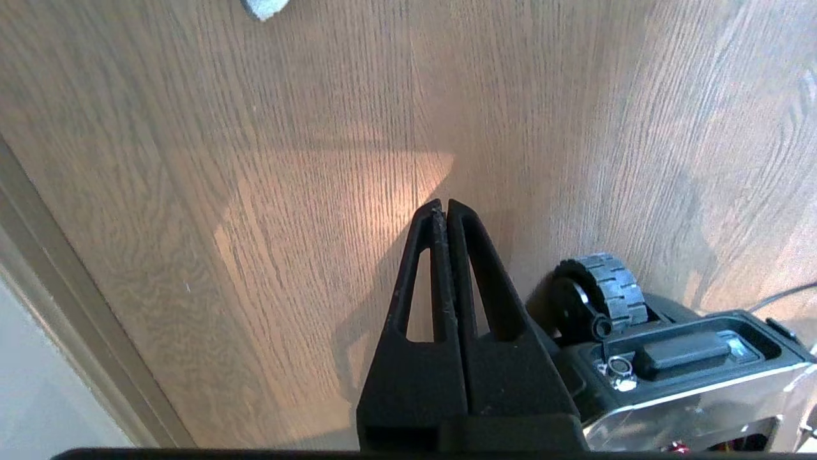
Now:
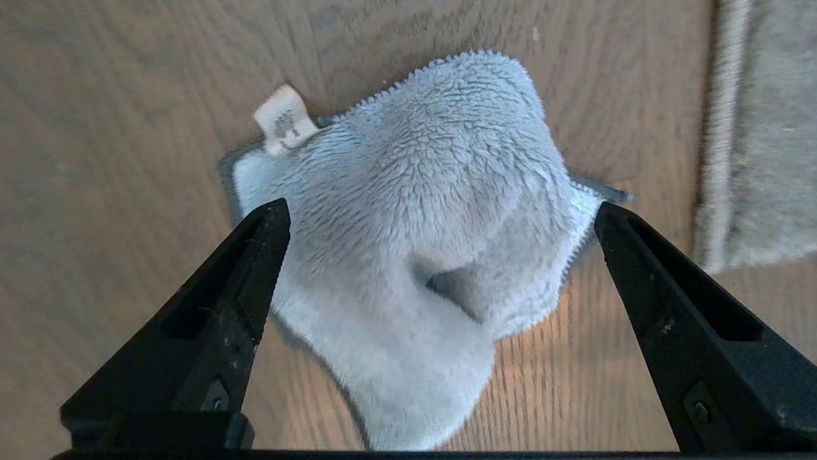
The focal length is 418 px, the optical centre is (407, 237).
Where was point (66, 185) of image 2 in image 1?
out of view
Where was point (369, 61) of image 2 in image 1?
out of view
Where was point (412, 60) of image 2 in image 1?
out of view
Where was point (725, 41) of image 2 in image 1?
out of view
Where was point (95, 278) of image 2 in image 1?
out of view
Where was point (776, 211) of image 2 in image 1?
out of view
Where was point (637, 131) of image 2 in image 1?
out of view
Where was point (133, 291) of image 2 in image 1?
out of view
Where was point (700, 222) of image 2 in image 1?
out of view
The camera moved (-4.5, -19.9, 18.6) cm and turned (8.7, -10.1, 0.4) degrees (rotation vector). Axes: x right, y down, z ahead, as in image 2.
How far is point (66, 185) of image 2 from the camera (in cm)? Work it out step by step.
In image 1: out of view, so can't triangulate
Estimated depth ≈ 16.2 cm
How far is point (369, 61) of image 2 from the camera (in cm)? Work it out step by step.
In image 1: out of view, so can't triangulate
Estimated depth ≈ 15.2 cm
